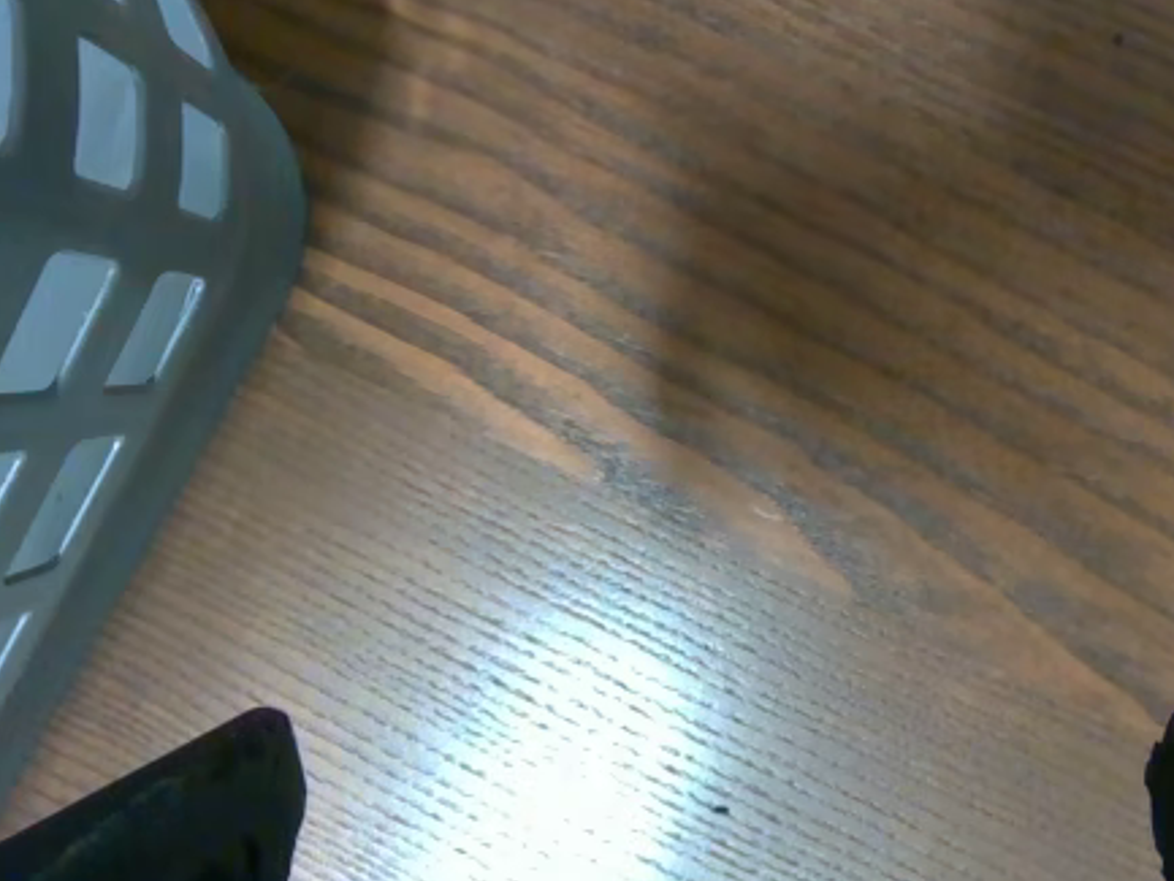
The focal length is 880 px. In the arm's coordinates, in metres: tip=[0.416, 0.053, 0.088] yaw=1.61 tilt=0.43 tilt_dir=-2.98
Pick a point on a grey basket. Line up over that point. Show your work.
Grey basket: at (74, 207)
Where the gripper would land: (742, 591)
Offset right in the picture ≈ -0.090 m
Offset up in the picture ≈ 0.067 m
Picture right, in the arm's axes = (cos(yaw), sin(yaw)) = (cos(1.61), sin(1.61)) = (-0.039, 0.999)
Picture up, in the arm's axes = (-sin(yaw), cos(yaw)) = (-0.999, -0.039)
Move = offset right × picture right + offset up × picture up = -0.090 × (-0.039, 0.999) + 0.067 × (-0.999, -0.039) = (-0.063, -0.093) m
New position = tip + move = (0.416, 0.053) + (-0.063, -0.093) = (0.353, -0.040) m
Length of the move = √((-0.063)² + (-0.093)²) = 0.112 m
Already lined up (within 0.02 m)? 0.112 ≥ 0.02, so no
